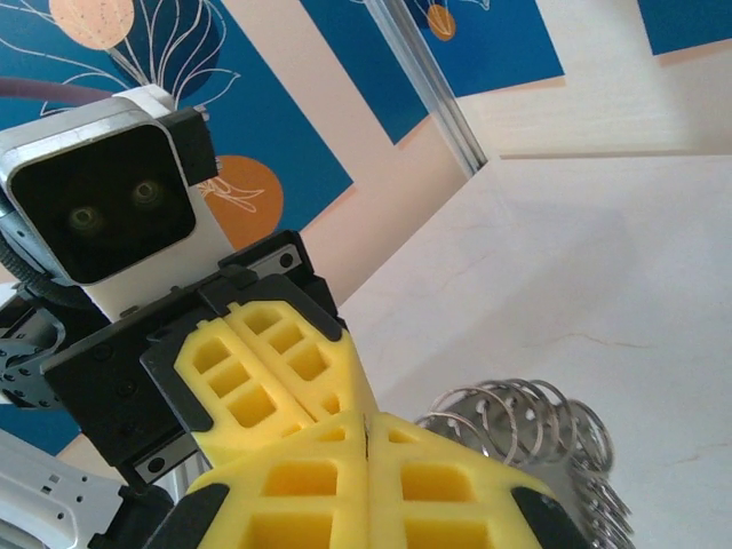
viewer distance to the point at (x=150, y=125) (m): 0.12
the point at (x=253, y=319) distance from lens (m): 0.14
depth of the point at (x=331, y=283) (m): 0.85
